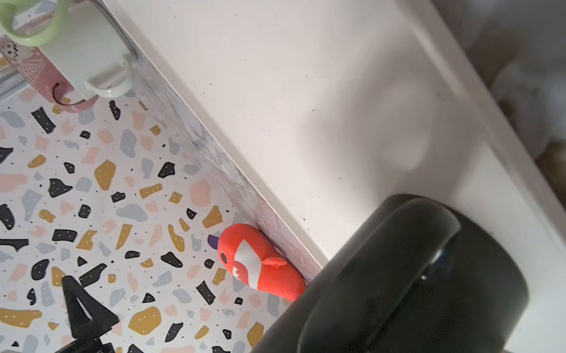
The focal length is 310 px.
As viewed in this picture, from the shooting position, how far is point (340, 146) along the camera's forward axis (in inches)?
6.27

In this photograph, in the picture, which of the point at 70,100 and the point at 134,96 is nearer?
the point at 70,100

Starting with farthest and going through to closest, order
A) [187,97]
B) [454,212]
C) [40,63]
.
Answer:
[40,63], [187,97], [454,212]

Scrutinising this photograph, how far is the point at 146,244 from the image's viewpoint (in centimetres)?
76.2

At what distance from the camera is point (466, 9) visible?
0.246 feet

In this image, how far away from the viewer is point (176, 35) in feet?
0.842

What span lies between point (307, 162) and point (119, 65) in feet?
1.074

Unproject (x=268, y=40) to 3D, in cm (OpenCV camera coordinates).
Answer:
(-0.6, -5.6, 14.5)

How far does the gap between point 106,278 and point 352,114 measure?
772 millimetres

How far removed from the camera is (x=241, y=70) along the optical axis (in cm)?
19.8

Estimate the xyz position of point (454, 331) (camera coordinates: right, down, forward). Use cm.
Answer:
(6.1, 5.1, 10.4)

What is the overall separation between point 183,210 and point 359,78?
73.1cm

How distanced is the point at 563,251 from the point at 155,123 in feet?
2.701

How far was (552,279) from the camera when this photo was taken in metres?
0.104

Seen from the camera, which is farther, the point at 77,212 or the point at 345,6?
the point at 77,212

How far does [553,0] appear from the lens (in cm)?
6.1

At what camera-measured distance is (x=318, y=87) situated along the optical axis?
0.457 ft

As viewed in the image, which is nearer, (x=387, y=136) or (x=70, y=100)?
(x=387, y=136)

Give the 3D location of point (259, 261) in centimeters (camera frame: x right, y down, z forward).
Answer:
(-4.1, 14.9, 58.6)

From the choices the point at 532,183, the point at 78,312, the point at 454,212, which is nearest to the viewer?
the point at 532,183

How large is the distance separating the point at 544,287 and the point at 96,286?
2.702 ft

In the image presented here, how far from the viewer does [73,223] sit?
2.417 ft

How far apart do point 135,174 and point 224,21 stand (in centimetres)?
68.5
